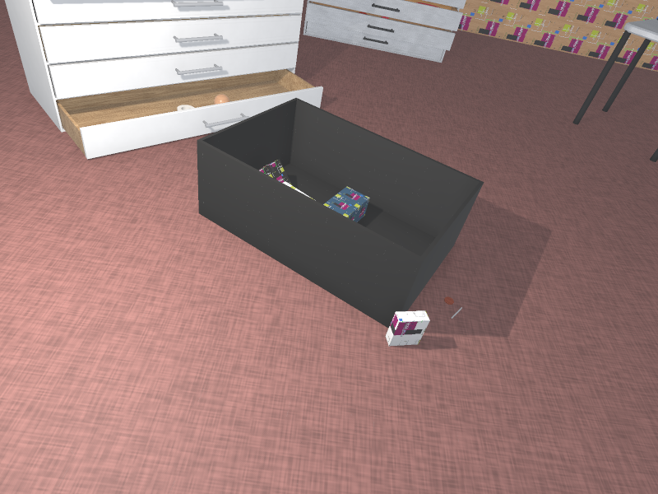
- How far apart are the box at (407, 328) and point (315, 242) in real space, point to point?
- 0.27m.
- depth from camera for the box at (407, 328)
- 0.93m.
- What is the direct line distance between point (297, 117) and point (434, 186)?
- 0.47m.
- Of point (243, 113) and point (136, 17), which sits deeper in the scene?
- Point (243, 113).
